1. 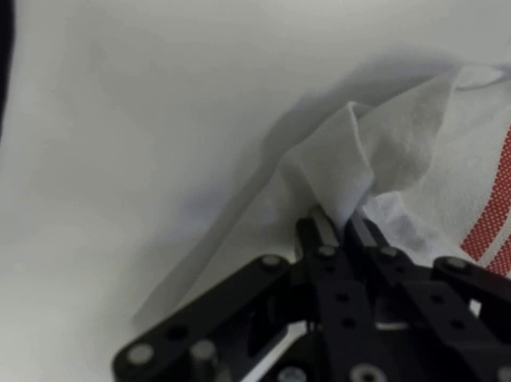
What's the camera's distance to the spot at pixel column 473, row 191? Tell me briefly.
17.1 cm, roughly.
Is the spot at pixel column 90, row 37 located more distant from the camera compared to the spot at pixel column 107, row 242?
No
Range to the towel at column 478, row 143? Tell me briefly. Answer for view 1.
Around 16.7 cm.
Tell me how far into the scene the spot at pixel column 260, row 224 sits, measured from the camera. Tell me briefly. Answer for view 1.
Close to 16.9 cm.
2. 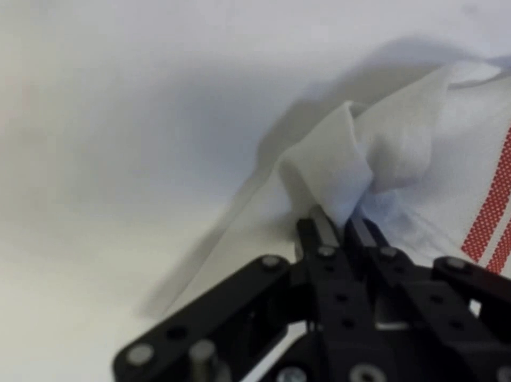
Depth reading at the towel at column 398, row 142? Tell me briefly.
It's roughly 15.1 cm from the lens.
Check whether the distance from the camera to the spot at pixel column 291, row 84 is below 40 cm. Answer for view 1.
Yes
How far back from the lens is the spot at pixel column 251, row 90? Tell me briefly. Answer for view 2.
About 16.6 cm.
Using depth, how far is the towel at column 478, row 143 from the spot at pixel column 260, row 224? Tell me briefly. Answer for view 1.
Looks like 10.0 cm.
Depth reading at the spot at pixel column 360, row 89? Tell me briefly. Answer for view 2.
Approximately 16.2 cm.
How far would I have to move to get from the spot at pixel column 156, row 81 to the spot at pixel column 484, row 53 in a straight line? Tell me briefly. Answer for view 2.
My estimate is 13.5 cm.
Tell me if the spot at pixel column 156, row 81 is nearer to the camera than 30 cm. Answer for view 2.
Yes
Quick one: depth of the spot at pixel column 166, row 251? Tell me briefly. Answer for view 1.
About 18.8 cm from the camera.
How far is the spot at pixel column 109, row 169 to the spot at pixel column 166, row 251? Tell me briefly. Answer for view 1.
Around 4.6 cm, point to point.
